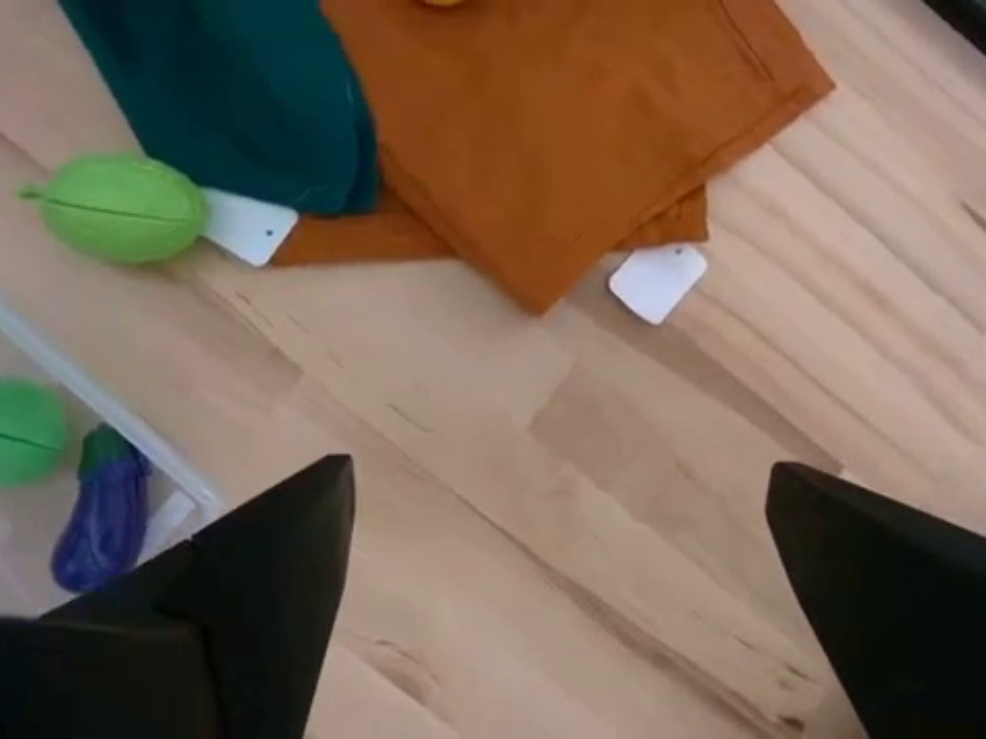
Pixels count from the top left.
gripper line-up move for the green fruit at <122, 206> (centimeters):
17.3 left / 2.3 up
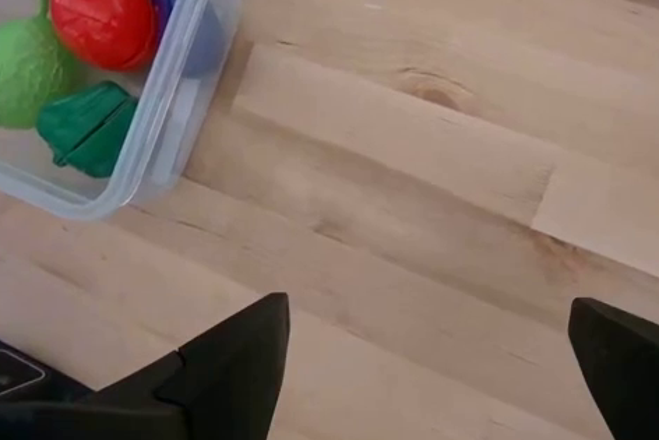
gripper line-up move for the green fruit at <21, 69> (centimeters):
21.8 left / 5.6 up
